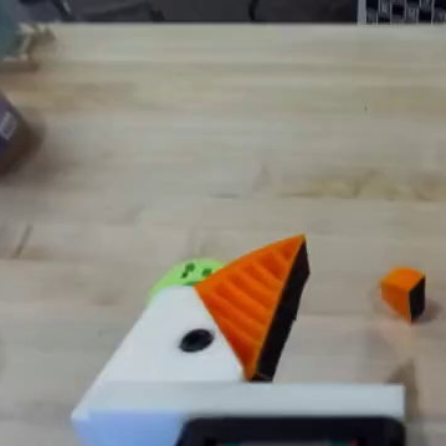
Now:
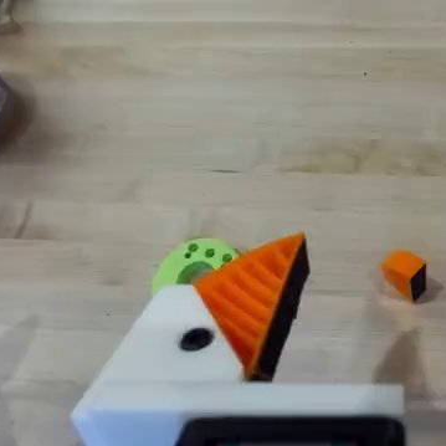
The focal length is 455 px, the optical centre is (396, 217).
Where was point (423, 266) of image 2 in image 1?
[421, 280]
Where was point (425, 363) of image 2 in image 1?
[423, 386]
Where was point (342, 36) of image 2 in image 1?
[345, 74]
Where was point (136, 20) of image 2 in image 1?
[149, 59]
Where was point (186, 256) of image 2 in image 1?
[183, 276]
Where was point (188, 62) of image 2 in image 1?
[196, 96]
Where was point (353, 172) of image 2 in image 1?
[353, 197]
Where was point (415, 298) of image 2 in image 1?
[413, 318]
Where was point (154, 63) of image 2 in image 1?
[164, 97]
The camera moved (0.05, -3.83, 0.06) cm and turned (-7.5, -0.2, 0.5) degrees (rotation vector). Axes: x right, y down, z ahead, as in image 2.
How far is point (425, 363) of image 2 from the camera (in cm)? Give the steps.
In image 1: (423, 386)
Lens distortion: small
Corrected for the turn = (423, 386) rotated by (7.5, 0.2, -0.5) degrees = (425, 321)
Parallax in y = 321 - 363 = -42 px
Pixels from centre = 321 - 217 = 104 px
Depth = (focal length * move down - pixels from centre * move ahead) / parallax = (455 * (-3.83) - 104 * 0.06) / (-42) = (-1742.65 - 6.24) / (-42) = -1748.89 / (-42) = 41.6 cm
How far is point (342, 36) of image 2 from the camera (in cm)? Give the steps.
In image 1: (345, 74)
Lens distortion: small
Corrected for the turn = (345, 74) rotated by (7.5, 0.2, -0.5) degrees = (342, 6)
Parallax in y = 6 - 36 = -30 px
Pixels from centre = 6 - 217 = -211 px
Depth = (focal length * move down - pixels from centre * move ahead) / parallax = (455 * (-3.83) - (-211) * 0.06) / (-30) = (-1742.65 - (-12.66)) / (-30) = -1729.99 / (-30) = 57.7 cm
